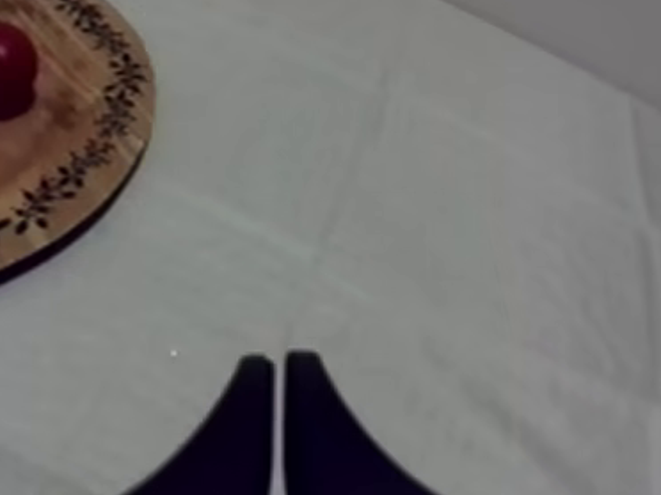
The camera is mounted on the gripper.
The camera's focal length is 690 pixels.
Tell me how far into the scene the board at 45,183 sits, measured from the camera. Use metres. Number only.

0.320

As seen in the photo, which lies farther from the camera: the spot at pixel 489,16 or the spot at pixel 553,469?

spot at pixel 489,16

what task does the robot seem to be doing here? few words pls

Unclear, maybe tabletop pick and place

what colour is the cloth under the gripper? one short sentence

The cloth is a pale grey or off-white.

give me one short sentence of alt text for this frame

A dark gripper points at a pale cloth, with a round patterned wooden board and a red object at the upper left.

